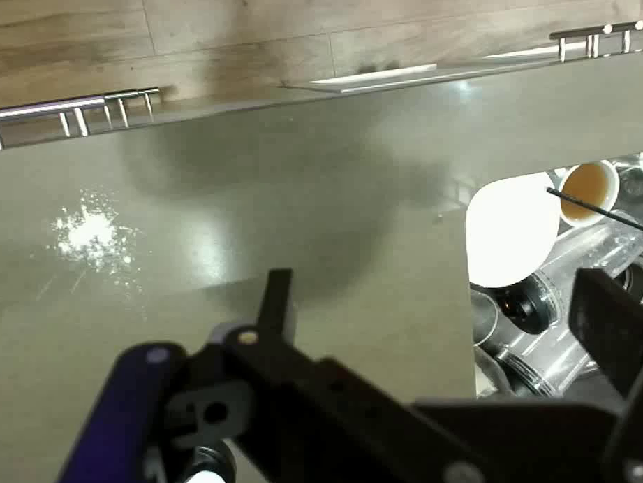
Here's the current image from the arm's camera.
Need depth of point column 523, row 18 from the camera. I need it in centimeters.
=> about 149.5 centimeters
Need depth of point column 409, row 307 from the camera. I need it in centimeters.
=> about 48.5 centimeters
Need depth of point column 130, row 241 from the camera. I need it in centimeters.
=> about 41.6 centimeters
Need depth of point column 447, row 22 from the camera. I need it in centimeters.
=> about 145.0 centimeters
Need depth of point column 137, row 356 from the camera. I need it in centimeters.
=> about 10.7 centimeters
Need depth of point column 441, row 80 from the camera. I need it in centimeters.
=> about 43.8 centimeters
